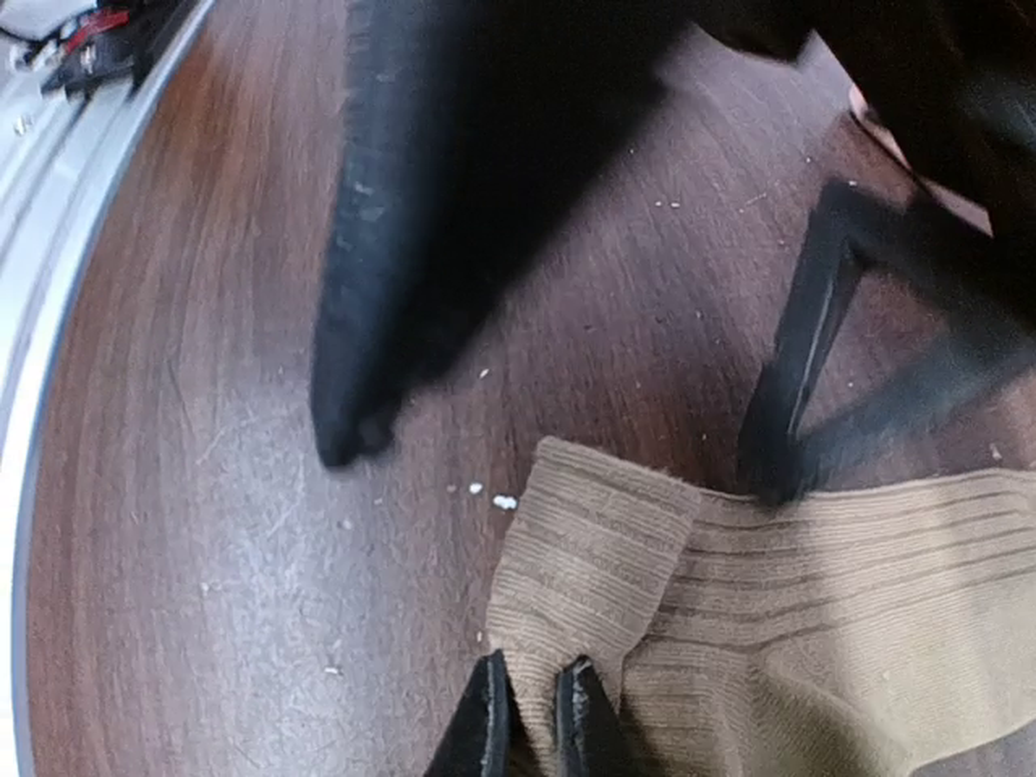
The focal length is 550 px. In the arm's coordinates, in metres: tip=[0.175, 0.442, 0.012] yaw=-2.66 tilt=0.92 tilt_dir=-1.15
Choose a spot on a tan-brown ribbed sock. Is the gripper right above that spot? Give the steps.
Tan-brown ribbed sock: at (844, 632)
Spot straight below the gripper: (533, 678)
Error right in the image: about 0.073 m
Error up in the image: about 0.002 m
Image right, in the arm's axes = (cos(yaw), sin(yaw)) = (cos(-2.66), sin(-2.66)) = (-0.886, -0.463)
Image up, in the arm's axes = (-sin(yaw), cos(yaw)) = (0.463, -0.886)
Move = error right * image right + error up * image up = 0.073 * (-0.886, -0.463) + 0.002 * (0.463, -0.886) = (-0.064, -0.036) m
Target = tip + move = (0.175, 0.442) + (-0.064, -0.036) = (0.111, 0.406) m
Distance to move = sqrt((-0.064)^2 + (-0.036)^2) = 0.073 m
Lined up (within 0.02 m)? 0.073 >= 0.02, so no
